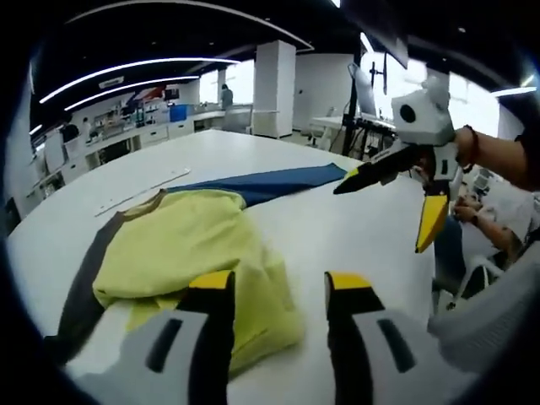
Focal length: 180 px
what's the real distance the point at x=216, y=106 to the point at x=364, y=108 Answer: ~5144 mm
Estimate, in the real 3D scene, the distance from the white table at pixel x=337, y=227 to the yellow garment at pixel x=202, y=248. Answer: ~200 mm
Does the white table at pixel x=337, y=227 lie beyond 530 mm of the camera? Answer: no
